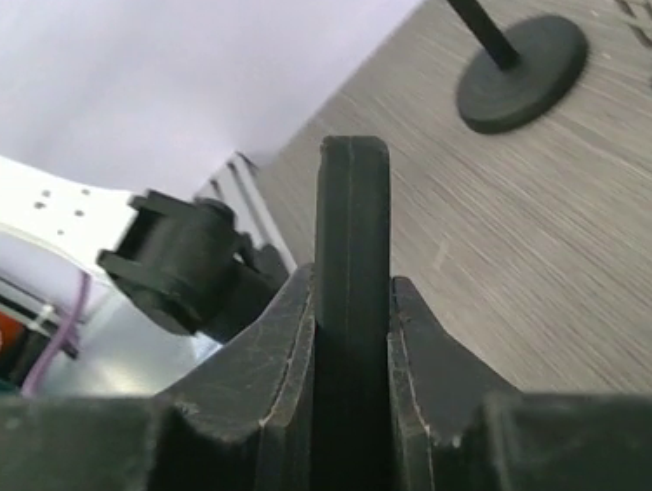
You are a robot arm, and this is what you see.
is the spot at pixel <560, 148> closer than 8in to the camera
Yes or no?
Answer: No.
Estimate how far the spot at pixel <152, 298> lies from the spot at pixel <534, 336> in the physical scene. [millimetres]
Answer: The distance is about 251mm.
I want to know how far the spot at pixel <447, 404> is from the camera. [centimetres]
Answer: Approximately 7.7cm.
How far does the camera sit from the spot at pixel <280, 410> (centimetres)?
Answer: That's 7.6cm.
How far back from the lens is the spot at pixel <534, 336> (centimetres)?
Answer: Estimated at 39.0cm.
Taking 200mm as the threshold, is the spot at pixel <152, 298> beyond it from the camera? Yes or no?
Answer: Yes.
